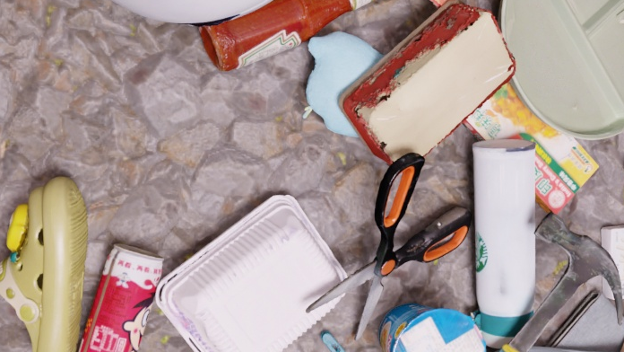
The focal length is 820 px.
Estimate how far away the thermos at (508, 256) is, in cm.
89.0
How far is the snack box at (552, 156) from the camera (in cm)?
92.0
